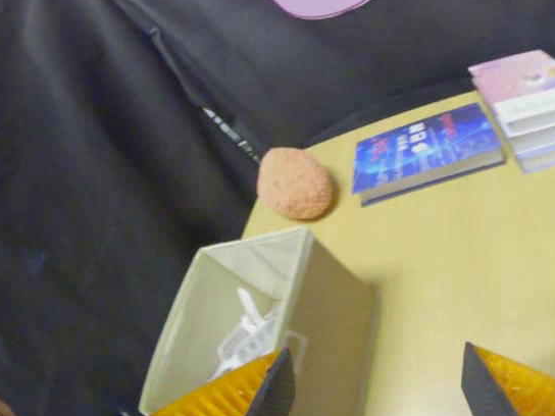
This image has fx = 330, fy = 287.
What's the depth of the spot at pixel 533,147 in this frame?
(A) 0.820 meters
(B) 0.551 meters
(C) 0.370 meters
C
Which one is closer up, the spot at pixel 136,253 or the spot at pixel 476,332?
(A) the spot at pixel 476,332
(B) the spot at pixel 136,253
A
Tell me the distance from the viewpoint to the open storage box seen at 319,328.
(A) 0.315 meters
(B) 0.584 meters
A
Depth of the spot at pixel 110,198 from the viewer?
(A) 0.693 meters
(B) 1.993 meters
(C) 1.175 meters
A
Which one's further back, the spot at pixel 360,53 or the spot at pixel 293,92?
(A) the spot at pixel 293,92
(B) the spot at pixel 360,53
A
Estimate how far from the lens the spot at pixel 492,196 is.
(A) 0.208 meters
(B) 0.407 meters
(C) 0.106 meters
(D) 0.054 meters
B
